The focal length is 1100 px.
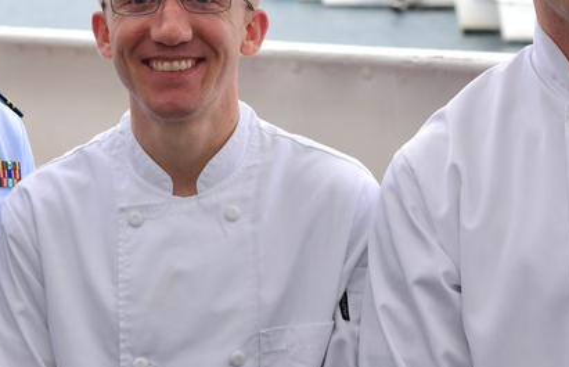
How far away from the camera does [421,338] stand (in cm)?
174

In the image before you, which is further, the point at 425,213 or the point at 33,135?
the point at 33,135

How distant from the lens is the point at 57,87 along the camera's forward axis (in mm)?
3655

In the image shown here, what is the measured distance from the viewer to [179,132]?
6.19 feet

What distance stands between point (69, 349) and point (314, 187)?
510 millimetres

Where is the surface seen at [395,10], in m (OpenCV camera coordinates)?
(3.31, -5.19, 32.80)

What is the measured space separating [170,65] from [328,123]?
150 cm

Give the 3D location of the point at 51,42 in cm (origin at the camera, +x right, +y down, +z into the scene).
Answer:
(-78, -47, 362)

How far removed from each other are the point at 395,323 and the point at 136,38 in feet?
2.07

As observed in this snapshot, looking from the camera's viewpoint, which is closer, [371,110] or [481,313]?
[481,313]

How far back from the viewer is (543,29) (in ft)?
5.92

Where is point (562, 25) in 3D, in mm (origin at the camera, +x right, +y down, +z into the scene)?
(439, -250, 1745)

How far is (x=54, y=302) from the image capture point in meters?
1.90

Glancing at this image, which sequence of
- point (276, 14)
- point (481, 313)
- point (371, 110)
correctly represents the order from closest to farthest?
point (481, 313)
point (371, 110)
point (276, 14)

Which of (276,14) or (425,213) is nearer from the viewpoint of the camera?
(425,213)

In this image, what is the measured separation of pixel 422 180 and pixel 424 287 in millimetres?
171

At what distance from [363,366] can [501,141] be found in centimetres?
42

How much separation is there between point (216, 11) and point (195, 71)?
0.11m

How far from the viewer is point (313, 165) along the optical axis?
1.98 meters

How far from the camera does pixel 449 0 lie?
3174cm

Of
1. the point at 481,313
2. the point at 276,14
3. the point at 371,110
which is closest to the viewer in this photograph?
the point at 481,313

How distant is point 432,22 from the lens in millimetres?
33039

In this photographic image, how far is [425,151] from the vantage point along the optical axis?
1.81 meters
